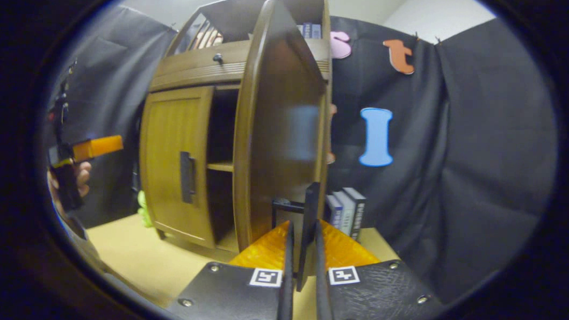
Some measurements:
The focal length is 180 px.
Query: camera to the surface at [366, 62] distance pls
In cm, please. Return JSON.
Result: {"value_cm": 66.4}
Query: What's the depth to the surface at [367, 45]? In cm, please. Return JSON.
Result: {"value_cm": 64.5}
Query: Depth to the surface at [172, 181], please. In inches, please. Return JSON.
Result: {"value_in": 16.3}
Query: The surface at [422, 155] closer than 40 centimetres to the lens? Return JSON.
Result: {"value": false}
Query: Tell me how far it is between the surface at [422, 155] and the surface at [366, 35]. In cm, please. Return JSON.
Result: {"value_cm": 82.4}
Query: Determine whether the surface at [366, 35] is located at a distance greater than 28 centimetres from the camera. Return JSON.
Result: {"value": true}
